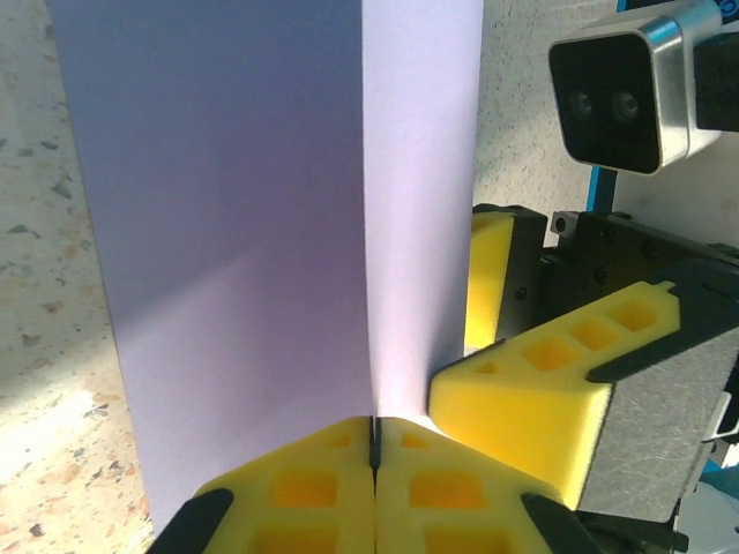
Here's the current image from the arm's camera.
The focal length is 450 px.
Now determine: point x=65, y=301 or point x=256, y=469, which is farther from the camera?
point x=65, y=301
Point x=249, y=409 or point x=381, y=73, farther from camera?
point x=249, y=409
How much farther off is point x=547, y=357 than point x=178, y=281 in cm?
2.1
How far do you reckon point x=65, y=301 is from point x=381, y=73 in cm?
7.7
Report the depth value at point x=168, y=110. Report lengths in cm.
7.5
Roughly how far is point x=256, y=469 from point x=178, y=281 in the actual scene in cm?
4.0
